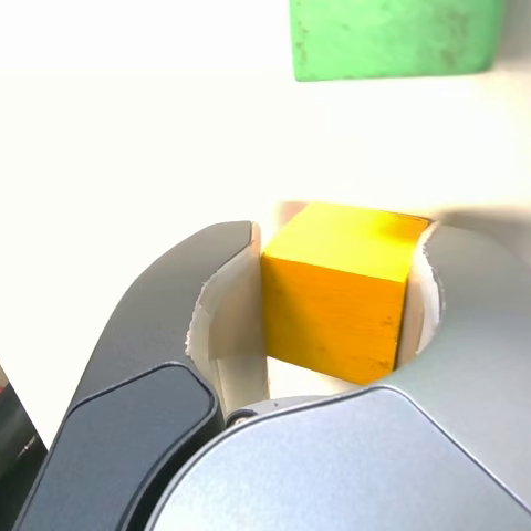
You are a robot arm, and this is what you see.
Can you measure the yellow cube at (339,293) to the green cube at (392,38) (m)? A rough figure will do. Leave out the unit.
0.06
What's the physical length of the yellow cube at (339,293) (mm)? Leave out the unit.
50
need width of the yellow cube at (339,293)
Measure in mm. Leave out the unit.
36
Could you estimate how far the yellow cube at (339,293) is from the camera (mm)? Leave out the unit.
104
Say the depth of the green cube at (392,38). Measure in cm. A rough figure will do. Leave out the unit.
8
